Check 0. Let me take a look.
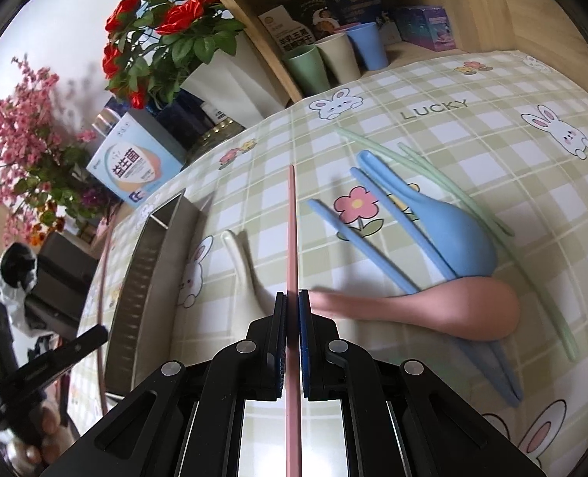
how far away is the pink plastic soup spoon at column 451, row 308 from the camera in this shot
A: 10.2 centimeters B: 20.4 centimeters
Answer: A
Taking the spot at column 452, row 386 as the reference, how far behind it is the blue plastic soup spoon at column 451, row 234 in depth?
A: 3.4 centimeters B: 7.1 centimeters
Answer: A
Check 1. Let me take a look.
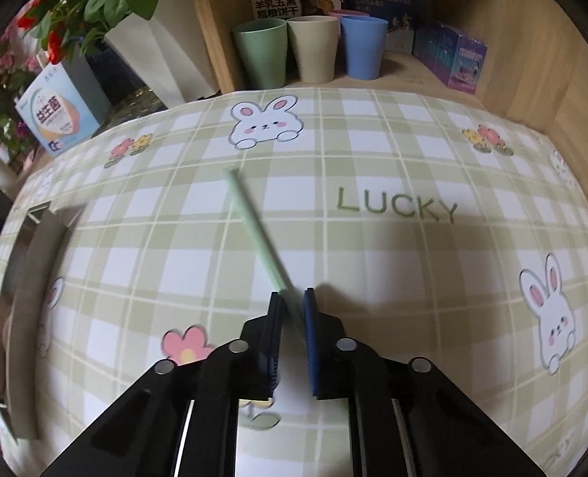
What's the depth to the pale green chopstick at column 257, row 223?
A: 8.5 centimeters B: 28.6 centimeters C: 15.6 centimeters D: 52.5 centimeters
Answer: C
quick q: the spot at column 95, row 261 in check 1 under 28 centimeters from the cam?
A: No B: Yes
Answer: B
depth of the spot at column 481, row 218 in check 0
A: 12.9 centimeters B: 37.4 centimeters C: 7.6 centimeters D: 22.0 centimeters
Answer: A
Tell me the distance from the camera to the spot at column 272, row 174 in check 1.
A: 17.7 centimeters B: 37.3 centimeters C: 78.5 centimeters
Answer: A
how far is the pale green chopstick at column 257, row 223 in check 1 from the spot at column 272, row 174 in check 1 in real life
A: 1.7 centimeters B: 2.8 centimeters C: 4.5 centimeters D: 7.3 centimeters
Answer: C
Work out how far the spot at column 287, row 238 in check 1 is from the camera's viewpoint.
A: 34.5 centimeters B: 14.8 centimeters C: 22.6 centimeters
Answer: B
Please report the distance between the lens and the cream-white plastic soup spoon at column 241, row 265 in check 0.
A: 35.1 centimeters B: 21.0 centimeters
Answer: B
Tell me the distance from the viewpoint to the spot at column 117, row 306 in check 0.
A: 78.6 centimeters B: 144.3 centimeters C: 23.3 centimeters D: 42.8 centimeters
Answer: C
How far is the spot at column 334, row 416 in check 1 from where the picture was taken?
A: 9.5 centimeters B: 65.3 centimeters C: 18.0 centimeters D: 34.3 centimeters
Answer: A
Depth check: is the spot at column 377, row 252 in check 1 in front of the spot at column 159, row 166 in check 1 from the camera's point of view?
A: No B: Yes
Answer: B
